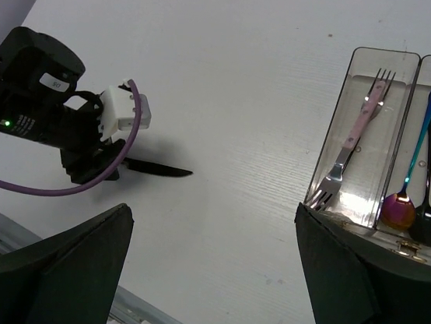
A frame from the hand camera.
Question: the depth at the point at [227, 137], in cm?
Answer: Roughly 47.8 cm

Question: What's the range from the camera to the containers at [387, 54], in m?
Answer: Roughly 0.393 m

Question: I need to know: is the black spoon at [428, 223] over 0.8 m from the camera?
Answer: No

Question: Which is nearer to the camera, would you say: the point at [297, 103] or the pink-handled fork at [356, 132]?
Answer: The pink-handled fork at [356, 132]

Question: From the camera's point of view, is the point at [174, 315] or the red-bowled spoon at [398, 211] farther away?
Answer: The point at [174, 315]

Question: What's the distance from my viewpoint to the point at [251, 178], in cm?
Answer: Roughly 44.3 cm

